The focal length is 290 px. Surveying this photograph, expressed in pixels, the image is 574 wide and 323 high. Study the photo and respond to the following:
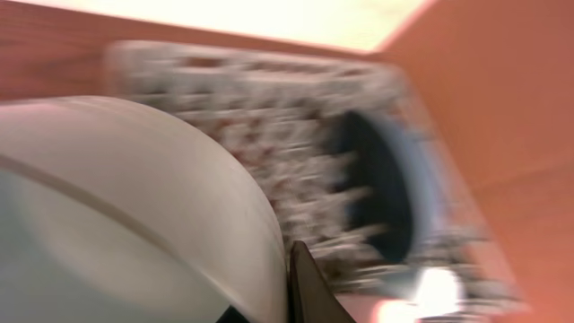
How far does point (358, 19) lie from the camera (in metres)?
0.616

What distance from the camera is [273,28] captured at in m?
0.559

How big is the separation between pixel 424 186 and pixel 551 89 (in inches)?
15.12

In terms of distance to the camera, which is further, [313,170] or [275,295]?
[313,170]

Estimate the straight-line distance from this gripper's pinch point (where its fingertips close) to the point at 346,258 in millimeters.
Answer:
359

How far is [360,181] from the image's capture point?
1.323 feet

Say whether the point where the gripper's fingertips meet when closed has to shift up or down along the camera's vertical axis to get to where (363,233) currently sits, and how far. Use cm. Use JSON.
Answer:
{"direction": "down", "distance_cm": 6.8}

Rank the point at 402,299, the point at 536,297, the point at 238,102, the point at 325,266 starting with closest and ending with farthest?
the point at 402,299 → the point at 325,266 → the point at 238,102 → the point at 536,297

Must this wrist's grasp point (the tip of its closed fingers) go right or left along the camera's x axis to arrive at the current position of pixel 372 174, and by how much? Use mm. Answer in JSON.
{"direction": "right", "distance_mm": 114}

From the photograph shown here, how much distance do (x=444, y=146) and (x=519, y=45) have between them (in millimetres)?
226

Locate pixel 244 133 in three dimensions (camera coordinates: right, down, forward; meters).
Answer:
(-0.061, -0.041, 0.446)

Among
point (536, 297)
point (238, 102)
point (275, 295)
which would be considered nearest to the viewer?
point (275, 295)

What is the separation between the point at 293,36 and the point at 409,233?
17.76 inches

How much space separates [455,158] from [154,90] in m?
0.599

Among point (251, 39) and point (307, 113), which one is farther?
point (251, 39)

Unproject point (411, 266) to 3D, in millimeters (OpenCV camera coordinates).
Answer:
(171, 143, 390)

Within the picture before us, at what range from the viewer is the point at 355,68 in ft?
1.750

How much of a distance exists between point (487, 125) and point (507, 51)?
0.448 feet

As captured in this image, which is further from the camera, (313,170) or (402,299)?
(313,170)

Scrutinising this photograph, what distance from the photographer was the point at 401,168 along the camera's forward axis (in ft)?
1.048

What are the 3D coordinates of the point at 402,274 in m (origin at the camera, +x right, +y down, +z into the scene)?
(0.154, 0.149, 0.379)

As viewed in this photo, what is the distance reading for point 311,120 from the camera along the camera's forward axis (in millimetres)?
502

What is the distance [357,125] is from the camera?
1.185 ft

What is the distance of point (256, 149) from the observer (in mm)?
446

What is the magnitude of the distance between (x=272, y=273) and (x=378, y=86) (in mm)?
571

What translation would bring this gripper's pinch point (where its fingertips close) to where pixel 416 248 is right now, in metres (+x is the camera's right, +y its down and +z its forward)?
(0.145, 0.062, 0.222)

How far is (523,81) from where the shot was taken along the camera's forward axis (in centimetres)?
51.5
